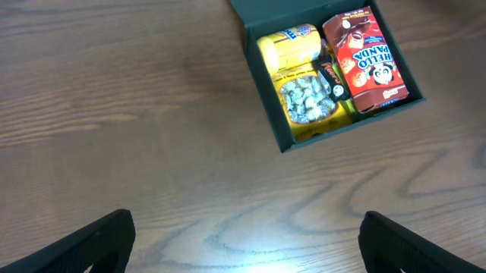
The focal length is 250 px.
(1) The yellow mint bottle: offset from the fingertips, in the hand frame? (in inches)
Solution: 2.5 in right; 1.3 in up; 12.0 in forward
